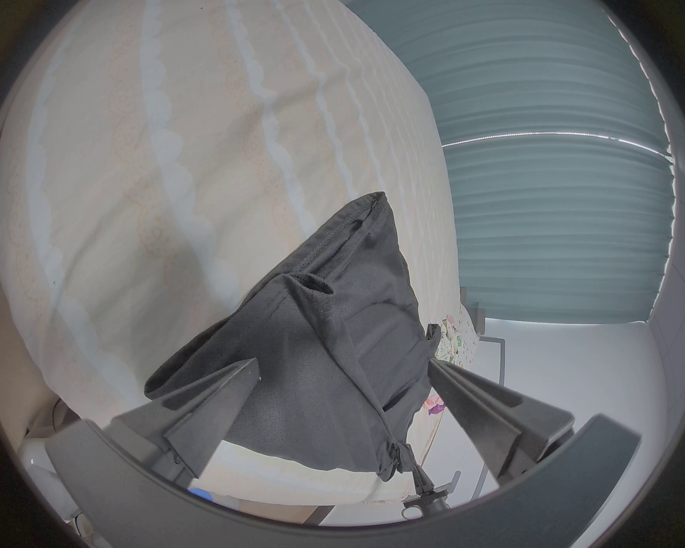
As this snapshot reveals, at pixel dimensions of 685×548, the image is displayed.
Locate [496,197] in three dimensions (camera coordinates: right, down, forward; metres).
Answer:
(1.186, -0.589, 1.106)

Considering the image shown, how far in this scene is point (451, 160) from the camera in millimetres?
1160

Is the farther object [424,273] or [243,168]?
[424,273]

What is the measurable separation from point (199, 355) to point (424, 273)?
435 mm

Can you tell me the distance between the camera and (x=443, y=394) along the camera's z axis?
73 millimetres

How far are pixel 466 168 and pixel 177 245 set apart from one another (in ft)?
5.493

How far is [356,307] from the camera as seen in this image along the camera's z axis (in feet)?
0.589

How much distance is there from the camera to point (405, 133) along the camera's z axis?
1.120ft

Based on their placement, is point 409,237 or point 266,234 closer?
point 266,234

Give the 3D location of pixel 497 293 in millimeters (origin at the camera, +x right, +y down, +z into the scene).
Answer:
(1524, 182, 1487)

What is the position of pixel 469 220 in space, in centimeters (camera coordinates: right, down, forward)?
(106.9, -45.3, 133.0)

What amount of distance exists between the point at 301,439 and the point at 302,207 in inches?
7.60

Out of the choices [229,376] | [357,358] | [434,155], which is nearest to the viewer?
[229,376]

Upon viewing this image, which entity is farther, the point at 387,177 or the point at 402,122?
the point at 402,122

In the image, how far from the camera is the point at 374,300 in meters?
0.204

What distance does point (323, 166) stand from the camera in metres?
0.155

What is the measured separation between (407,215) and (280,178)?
0.261 metres

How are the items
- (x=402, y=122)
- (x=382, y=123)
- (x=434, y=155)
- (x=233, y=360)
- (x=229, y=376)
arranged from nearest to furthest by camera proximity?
(x=229, y=376), (x=233, y=360), (x=382, y=123), (x=402, y=122), (x=434, y=155)

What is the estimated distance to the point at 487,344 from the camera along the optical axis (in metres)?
1.382

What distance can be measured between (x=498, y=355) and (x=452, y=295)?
1036mm

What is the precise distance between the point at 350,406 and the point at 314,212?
0.206 meters

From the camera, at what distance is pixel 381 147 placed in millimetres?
242

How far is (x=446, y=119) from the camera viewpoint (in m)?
1.001
